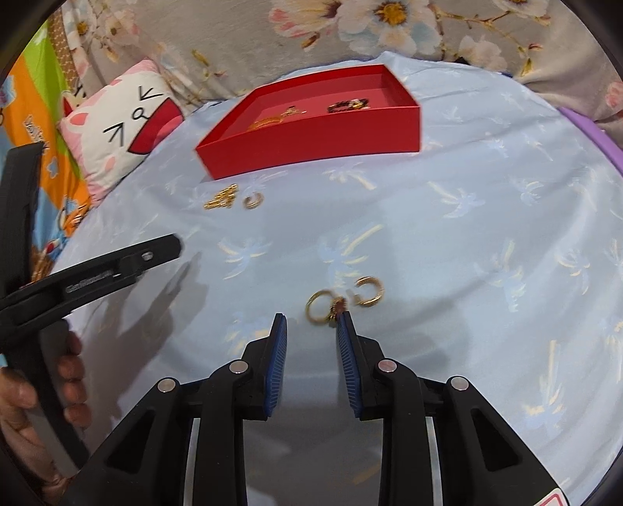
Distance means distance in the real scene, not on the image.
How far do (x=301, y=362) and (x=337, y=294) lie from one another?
0.143 ft

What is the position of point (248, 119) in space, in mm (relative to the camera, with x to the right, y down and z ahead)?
(-106, -235, 338)

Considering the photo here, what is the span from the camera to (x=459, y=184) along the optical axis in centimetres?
16.6

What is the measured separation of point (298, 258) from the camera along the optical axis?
0.16 m

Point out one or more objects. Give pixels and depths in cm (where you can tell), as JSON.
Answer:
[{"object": "hoop earring", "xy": [368, 291]}, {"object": "gold ring", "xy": [317, 307]}, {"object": "blue cloth", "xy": [486, 233], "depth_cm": 13.4}]

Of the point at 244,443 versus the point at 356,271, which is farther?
the point at 356,271

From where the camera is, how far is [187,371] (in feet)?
0.42

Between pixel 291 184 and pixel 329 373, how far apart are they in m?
0.17

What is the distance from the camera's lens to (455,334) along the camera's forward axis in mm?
105

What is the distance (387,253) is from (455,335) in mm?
66

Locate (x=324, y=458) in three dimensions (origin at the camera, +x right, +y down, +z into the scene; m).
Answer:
(0.005, 0.092, 0.086)

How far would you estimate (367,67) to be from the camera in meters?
0.30

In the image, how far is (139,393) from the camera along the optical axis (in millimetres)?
124

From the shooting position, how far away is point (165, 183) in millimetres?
315

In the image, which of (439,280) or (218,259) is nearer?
(439,280)

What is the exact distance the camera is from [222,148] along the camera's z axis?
224 millimetres

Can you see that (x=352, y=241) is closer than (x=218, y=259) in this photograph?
Yes

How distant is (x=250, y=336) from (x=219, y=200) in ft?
0.51
